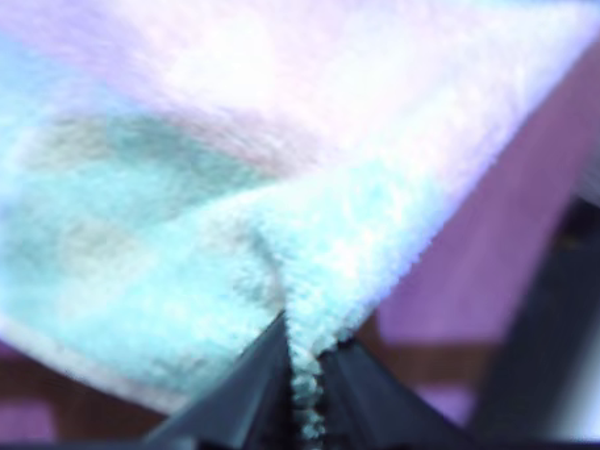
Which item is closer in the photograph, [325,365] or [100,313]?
[325,365]

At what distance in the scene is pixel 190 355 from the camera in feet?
0.558

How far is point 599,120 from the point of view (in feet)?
0.662

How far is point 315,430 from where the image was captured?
0.369ft

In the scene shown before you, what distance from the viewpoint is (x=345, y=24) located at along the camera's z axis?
0.192 metres

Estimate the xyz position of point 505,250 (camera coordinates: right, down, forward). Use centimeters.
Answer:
(6.6, 0.8, 19.5)

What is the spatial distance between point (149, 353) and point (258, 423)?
96mm

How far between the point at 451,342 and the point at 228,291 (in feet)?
0.240

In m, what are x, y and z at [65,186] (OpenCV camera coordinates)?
(-0.073, -0.012, 0.183)

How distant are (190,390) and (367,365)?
0.269ft

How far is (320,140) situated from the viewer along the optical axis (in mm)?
181

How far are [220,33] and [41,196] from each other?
0.251 feet

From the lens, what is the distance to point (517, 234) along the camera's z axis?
196mm

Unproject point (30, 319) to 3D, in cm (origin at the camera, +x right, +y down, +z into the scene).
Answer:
(-8.2, 2.9, 18.2)

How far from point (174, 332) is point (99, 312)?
2.6 centimetres

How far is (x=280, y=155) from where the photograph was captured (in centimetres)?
18.0

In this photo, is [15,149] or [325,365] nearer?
[325,365]

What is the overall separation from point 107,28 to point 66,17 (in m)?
0.014

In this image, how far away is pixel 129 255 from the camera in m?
0.182

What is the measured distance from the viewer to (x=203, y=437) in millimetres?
81

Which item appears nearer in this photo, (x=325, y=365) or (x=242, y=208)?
(x=325, y=365)
